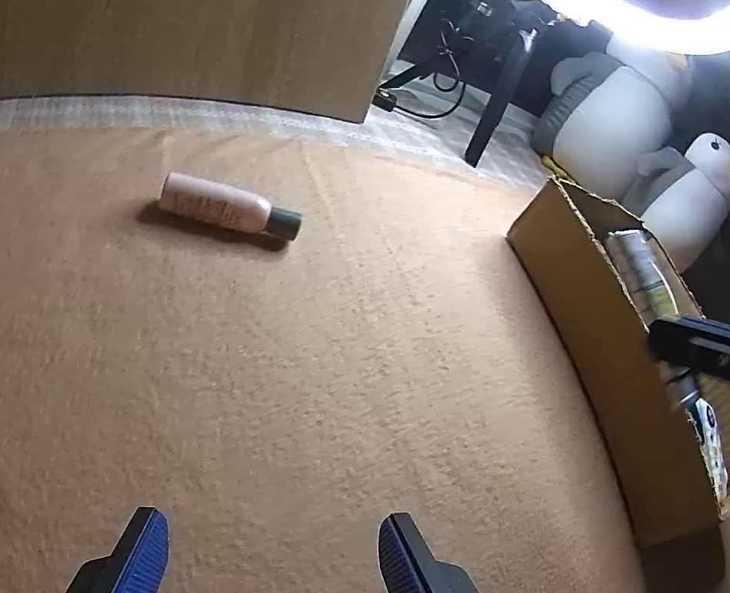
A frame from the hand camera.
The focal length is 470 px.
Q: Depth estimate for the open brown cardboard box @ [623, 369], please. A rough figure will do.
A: Roughly 27 cm.
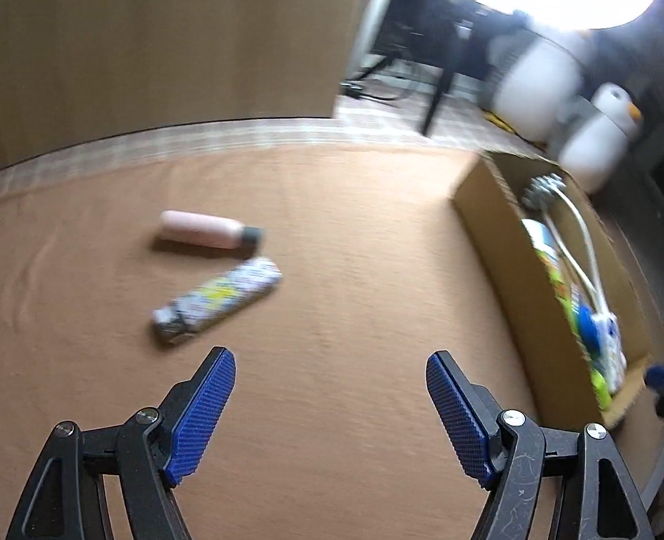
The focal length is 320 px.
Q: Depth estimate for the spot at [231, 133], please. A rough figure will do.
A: Roughly 28 cm.
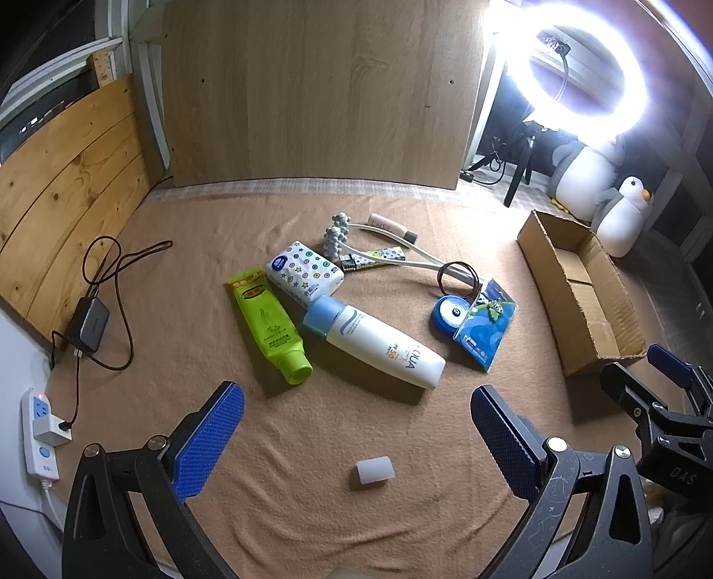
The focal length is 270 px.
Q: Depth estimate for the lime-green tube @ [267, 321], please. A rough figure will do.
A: Roughly 28 cm.
